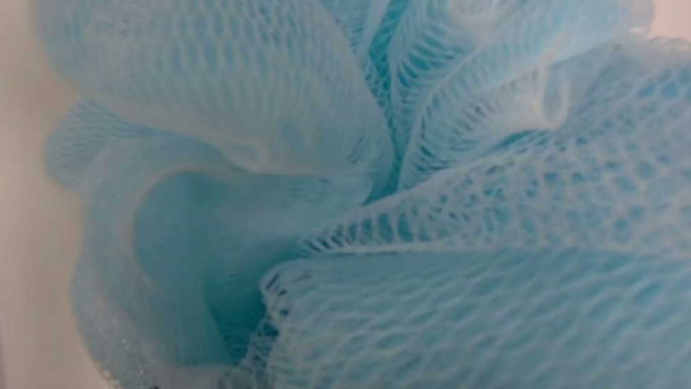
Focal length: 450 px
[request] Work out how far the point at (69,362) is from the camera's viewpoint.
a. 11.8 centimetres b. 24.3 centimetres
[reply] b
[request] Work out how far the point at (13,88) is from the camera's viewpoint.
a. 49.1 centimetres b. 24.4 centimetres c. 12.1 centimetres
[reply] b
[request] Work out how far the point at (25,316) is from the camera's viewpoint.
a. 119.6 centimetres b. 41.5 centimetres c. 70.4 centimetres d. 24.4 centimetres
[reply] d
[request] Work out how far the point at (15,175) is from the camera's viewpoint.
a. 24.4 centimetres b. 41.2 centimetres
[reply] a
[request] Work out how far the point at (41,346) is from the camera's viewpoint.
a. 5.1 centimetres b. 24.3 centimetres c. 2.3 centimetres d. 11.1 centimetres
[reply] b
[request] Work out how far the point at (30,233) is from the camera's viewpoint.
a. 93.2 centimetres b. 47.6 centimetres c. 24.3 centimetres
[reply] c
